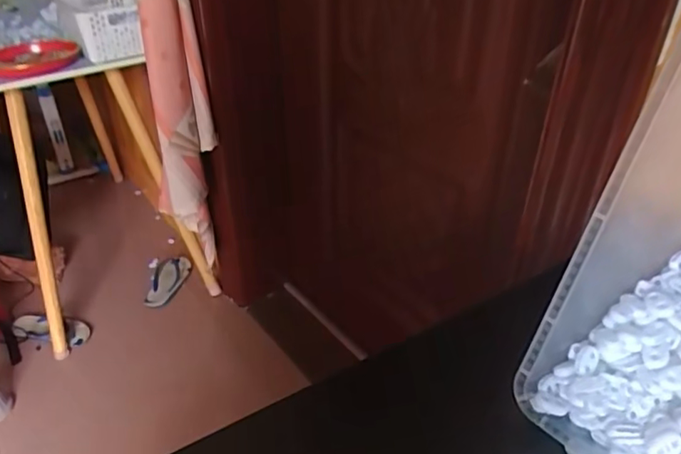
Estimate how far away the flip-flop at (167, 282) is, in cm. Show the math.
Edges: (157, 258), (157, 307)
Real span ≈ 15.6 cm
Span in the image = 307 − 258 = 49 px
Focal length ≈ 560 px
Depth = focal length × real span ÷ span in the image = 560 × 15.6 ÷ 49 = 178.3 cm
